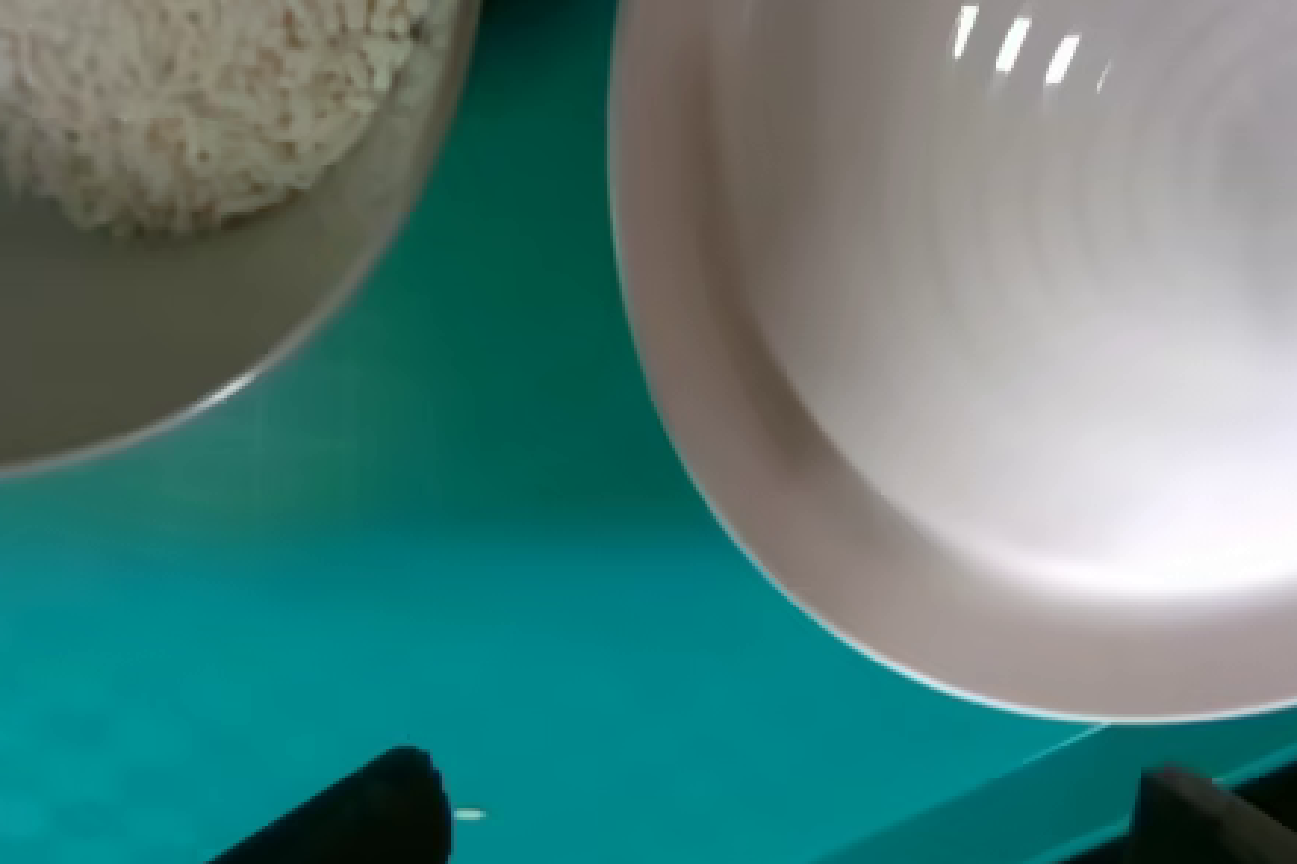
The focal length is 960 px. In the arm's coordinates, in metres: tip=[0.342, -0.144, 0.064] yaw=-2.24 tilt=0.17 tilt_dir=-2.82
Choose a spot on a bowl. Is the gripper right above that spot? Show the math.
Bowl: at (42, 337)
Where the gripper would land: (739, 540)
Gap right in the image ≈ -0.075 m
Gap up in the image ≈ 0.035 m
Image right, in the arm's axes = (cos(yaw), sin(yaw)) = (cos(-2.24), sin(-2.24)) = (-0.620, -0.784)
Image up, in the arm's axes = (-sin(yaw), cos(yaw)) = (0.784, -0.620)
Move = gap right × image right + gap up × image up = -0.075 × (-0.620, -0.784) + 0.035 × (0.784, -0.620) = (0.074, 0.037) m
New position = tip + move = (0.342, -0.144) + (0.074, 0.037) = (0.416, -0.107) m
Length of the move = √(0.074² + 0.037²) = 0.083 m
Lined up (within 0.02 m)? 0.083 ≥ 0.02, so no
